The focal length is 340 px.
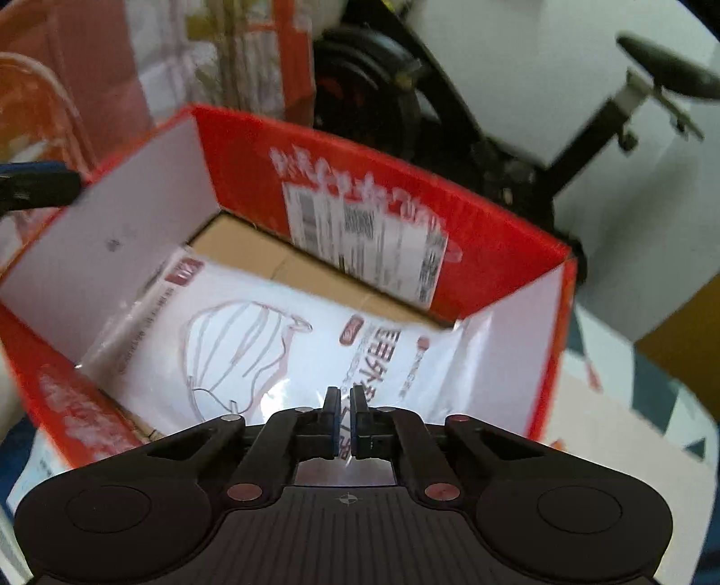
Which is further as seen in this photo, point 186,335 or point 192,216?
point 192,216

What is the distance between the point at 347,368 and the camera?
214 mm

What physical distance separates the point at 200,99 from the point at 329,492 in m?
0.589

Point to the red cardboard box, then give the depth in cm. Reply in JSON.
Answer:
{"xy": [495, 234], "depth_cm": 17.4}

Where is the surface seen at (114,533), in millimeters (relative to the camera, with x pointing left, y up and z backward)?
(42, -39, -40)

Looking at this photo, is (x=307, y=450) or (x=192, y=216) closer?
(x=307, y=450)

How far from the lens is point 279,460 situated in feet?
0.240

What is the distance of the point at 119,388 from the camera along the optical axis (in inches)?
8.23

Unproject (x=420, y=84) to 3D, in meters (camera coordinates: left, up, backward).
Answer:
(-0.164, 0.504, -0.601)

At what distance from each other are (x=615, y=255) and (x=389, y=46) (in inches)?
31.23

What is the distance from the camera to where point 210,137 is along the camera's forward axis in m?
0.232

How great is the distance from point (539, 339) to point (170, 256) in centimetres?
28.7

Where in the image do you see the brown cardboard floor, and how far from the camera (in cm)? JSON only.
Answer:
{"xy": [252, 245], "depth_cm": 29.4}

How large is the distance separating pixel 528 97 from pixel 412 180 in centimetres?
83.4

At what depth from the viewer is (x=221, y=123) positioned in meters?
0.215

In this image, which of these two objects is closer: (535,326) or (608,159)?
(535,326)

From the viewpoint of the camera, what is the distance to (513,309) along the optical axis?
190 millimetres

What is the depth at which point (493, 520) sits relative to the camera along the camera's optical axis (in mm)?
50

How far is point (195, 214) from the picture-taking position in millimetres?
279
